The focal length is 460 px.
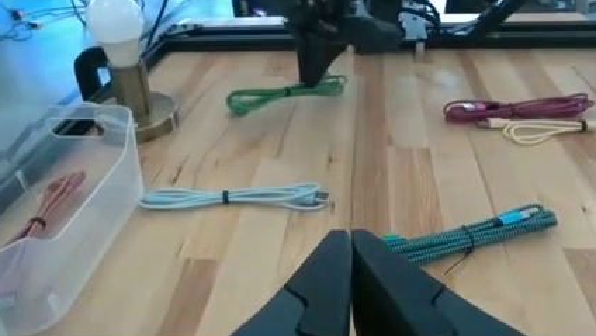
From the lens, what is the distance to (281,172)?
1.501 feet

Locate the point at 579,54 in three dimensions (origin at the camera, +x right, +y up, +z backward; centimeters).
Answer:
(41.8, 16.9, -66.2)

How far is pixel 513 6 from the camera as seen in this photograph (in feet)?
2.187

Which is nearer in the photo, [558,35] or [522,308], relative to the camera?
[522,308]

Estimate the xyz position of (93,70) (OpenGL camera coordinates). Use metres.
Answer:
(-0.300, 0.142, -0.675)

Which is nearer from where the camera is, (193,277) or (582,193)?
(193,277)

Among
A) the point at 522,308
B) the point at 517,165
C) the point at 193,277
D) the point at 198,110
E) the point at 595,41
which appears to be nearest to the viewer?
the point at 522,308

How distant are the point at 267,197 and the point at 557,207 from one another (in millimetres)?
253

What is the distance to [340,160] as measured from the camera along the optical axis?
0.467 metres

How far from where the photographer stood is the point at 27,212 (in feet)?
1.390

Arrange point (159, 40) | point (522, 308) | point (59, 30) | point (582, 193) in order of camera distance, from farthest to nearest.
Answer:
1. point (59, 30)
2. point (159, 40)
3. point (582, 193)
4. point (522, 308)

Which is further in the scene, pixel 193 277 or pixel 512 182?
pixel 512 182

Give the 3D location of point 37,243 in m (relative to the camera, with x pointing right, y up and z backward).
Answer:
(-0.170, -0.050, -0.298)

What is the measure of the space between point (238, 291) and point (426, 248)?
0.145 metres

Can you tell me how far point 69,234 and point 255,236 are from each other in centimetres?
13.9

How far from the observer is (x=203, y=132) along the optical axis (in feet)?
1.757

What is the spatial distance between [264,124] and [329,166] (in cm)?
12.0

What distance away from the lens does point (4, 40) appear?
12.552 ft

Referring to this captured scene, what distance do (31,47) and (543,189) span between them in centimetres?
408.2

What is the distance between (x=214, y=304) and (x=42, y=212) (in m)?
0.196

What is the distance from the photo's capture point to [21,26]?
12.976 feet

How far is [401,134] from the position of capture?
0.503 m

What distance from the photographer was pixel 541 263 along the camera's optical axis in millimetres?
334
